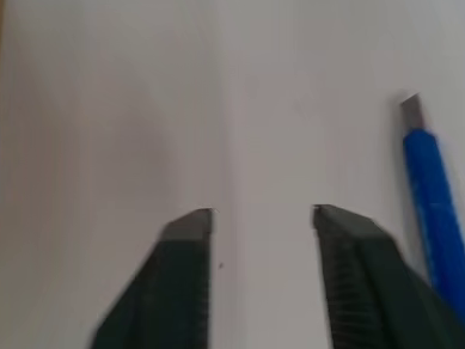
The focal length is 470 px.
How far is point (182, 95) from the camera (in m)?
0.18
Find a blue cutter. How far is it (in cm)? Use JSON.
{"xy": [441, 226], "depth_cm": 16.5}
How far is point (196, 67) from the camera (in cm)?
18.3
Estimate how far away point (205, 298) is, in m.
0.07
